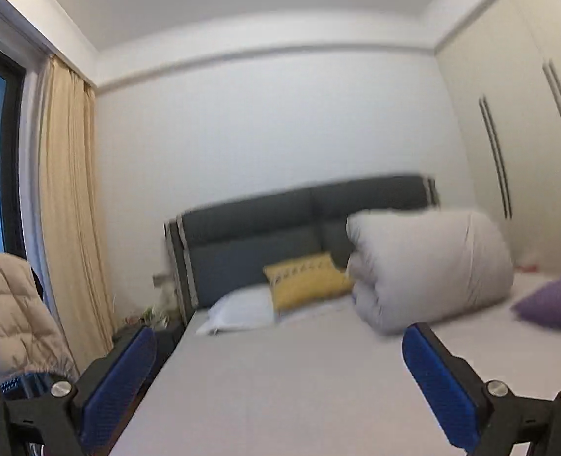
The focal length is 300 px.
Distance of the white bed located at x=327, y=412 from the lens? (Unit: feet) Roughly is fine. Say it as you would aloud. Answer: Two feet.
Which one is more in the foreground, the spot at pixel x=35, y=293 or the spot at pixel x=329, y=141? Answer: The spot at pixel x=35, y=293.
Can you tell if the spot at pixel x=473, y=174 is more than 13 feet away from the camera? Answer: No.
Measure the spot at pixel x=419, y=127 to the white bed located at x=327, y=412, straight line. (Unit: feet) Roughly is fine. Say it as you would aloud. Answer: Nine feet.
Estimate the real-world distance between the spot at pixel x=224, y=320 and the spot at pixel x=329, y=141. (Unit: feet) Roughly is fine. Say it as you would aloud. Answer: Six feet.
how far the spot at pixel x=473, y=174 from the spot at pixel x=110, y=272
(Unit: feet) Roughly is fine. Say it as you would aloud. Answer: Eleven feet.
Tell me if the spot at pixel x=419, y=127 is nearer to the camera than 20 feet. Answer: Yes.
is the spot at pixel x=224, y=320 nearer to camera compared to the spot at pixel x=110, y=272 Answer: Yes.
